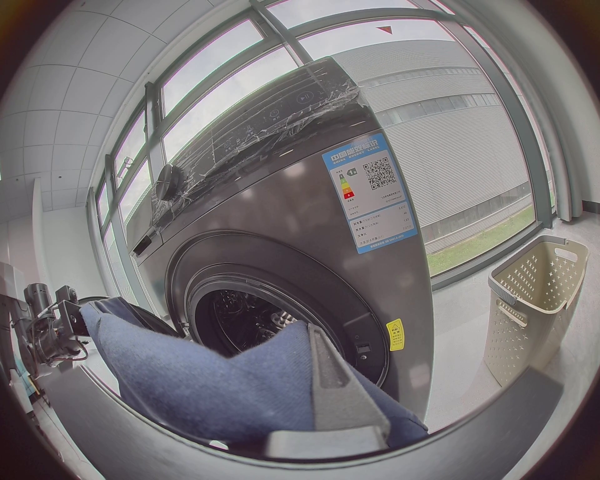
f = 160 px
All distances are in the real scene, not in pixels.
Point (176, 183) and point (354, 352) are 0.370 m apart.
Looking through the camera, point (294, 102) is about 0.145 m away.
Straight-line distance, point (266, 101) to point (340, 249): 0.196 m.
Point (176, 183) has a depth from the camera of 0.206 m.
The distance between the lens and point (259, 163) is 0.171 m.
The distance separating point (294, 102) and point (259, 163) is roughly 0.079 m.
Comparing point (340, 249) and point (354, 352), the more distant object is point (354, 352).
